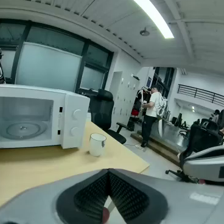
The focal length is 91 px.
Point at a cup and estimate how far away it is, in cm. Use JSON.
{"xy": [98, 144], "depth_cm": 39.2}
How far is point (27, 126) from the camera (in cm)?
39.5
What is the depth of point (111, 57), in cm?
231.0
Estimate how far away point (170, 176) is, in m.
1.39
